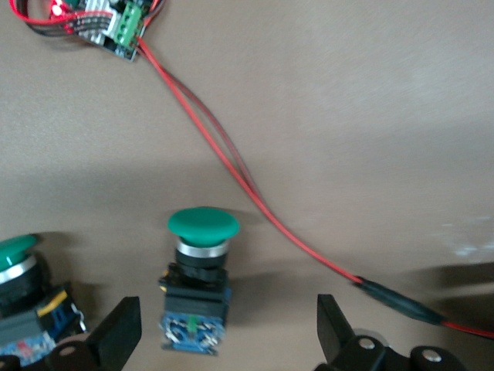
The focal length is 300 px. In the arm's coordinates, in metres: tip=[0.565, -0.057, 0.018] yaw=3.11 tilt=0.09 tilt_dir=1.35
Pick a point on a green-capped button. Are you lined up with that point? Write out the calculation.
Green-capped button: pixel (197, 281)
Going straight down, the gripper lands at: (231, 294)
Offset right in the picture: about -0.017 m
Offset up in the picture: about 0.011 m
Picture right, in the arm's axes = (cos(yaw), sin(yaw)) = (cos(3.11), sin(3.11)) = (-1.000, 0.032)
Picture up, in the arm's axes = (-sin(yaw), cos(yaw)) = (-0.032, -1.000)
Move = offset right * picture right + offset up * picture up = -0.017 * (-1.000, 0.032) + 0.011 * (-0.032, -1.000) = (0.017, -0.012) m
New position = tip + move = (0.565, -0.057) + (0.017, -0.012) = (0.582, -0.069) m
Distance to move = sqrt(0.017^2 + (-0.012)^2) = 0.021 m
Lined up (within 0.02 m)? 0.021 >= 0.02, so no
